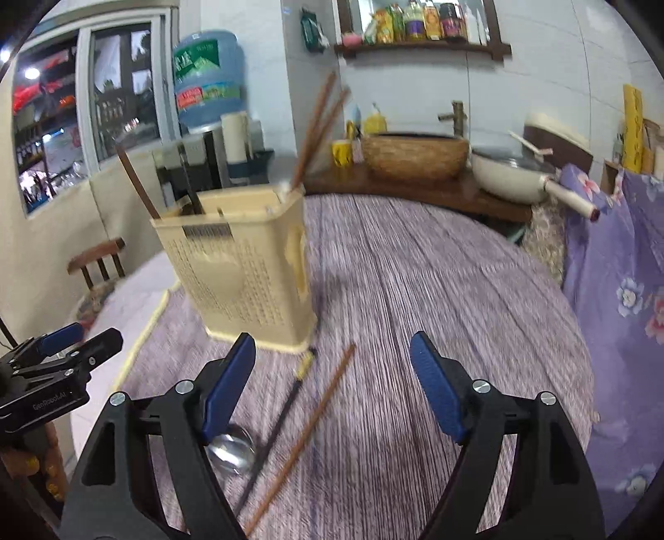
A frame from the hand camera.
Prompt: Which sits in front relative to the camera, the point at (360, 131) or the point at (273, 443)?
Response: point at (273, 443)

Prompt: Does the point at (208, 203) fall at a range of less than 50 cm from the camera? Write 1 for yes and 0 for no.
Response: 1

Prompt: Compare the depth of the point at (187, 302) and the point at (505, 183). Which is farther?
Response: point at (505, 183)

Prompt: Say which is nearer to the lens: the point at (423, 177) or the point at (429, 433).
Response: point at (429, 433)

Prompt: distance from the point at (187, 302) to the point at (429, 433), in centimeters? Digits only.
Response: 35.0

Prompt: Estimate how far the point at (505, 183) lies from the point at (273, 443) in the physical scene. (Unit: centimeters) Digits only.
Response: 71.5

